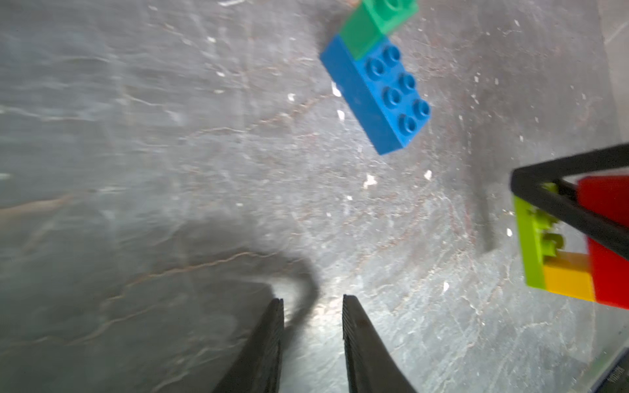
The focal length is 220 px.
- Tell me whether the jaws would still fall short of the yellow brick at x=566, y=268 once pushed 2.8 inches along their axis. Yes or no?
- no
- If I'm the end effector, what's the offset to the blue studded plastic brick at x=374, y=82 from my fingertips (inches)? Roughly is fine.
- right: 1 inch / up: 3 inches / forward: 2 inches
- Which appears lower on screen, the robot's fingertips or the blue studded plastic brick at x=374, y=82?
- the robot's fingertips
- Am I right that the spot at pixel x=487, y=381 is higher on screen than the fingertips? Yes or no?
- no
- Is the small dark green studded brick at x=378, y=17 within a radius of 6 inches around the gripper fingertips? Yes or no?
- yes
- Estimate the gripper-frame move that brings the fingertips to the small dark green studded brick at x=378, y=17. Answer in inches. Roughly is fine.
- right: 1 inch / up: 4 inches / forward: 2 inches
